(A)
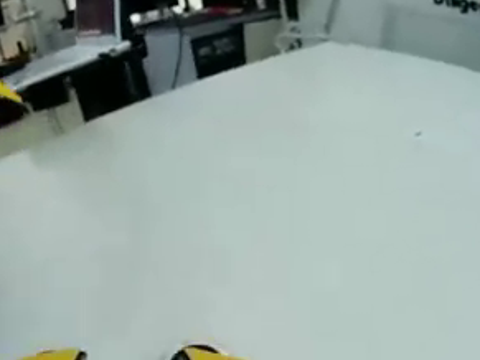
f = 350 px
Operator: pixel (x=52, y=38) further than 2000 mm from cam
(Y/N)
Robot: Y
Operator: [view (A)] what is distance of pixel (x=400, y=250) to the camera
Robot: approximately 276 mm
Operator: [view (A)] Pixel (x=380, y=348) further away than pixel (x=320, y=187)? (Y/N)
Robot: N
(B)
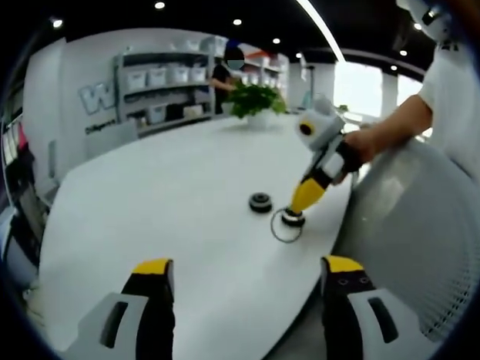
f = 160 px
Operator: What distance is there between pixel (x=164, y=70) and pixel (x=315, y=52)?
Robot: approximately 4751 mm
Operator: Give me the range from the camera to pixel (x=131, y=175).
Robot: approximately 458 mm
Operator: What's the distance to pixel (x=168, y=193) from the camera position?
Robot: approximately 358 mm
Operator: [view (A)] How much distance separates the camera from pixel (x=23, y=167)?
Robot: approximately 442 mm
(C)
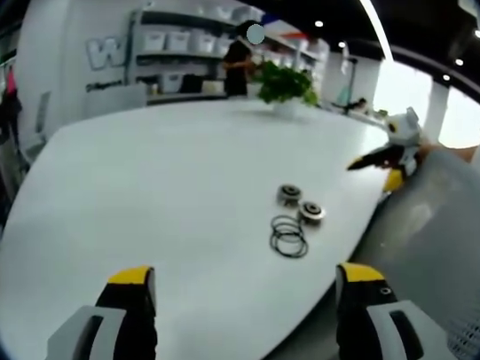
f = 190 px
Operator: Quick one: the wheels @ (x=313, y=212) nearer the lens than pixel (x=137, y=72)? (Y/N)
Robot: Y
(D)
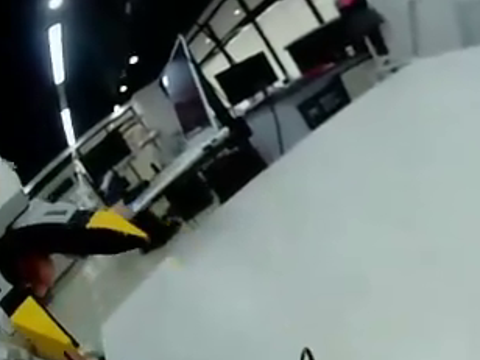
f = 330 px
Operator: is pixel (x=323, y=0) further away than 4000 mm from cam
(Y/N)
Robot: N
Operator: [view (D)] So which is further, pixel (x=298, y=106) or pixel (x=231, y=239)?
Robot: pixel (x=298, y=106)
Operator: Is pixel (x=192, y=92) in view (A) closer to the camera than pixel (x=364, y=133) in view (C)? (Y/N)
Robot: Y
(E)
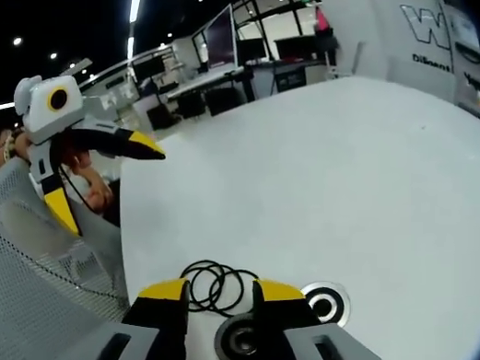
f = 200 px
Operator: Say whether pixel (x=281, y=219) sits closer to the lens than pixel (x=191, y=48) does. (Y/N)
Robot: Y
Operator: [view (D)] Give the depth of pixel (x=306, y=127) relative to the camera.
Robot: approximately 2191 mm
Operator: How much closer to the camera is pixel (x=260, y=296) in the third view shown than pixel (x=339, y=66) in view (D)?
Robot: 2047 mm
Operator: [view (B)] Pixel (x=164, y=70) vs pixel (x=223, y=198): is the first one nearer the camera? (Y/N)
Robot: N
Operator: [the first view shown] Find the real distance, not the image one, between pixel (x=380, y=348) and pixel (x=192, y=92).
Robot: approximately 595 mm
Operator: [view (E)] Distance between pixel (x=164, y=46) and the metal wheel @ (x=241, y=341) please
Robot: approximately 5847 mm
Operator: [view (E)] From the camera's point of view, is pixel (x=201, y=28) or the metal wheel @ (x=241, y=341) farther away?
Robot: pixel (x=201, y=28)
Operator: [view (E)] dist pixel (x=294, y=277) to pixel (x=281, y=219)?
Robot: approximately 66 mm
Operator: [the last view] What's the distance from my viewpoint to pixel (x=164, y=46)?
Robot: approximately 4104 mm
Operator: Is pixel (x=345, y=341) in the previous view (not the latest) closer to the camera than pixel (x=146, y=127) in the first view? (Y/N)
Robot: Y
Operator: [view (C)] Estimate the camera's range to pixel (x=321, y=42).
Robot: approximately 3301 mm
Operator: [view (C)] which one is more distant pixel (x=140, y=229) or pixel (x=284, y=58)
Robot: pixel (x=284, y=58)
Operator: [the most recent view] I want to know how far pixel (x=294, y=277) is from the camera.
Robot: approximately 140 mm
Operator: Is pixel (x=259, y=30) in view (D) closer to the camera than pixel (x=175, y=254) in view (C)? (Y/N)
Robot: N
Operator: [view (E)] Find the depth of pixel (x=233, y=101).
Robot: approximately 2530 mm
